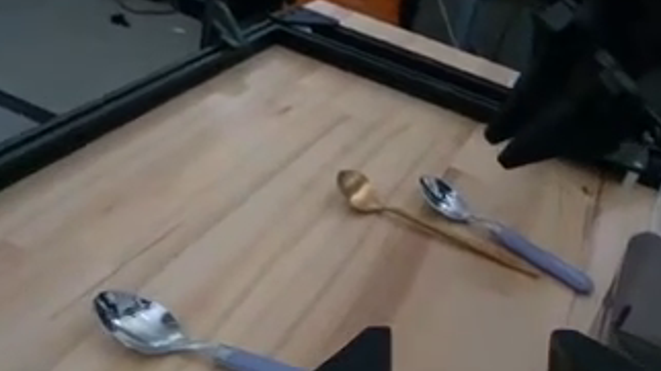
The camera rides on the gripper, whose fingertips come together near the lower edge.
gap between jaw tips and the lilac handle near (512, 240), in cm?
43.9 centimeters
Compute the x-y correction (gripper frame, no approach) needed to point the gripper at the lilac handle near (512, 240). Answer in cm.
right: 6.4 centimeters and down: 12.3 centimeters
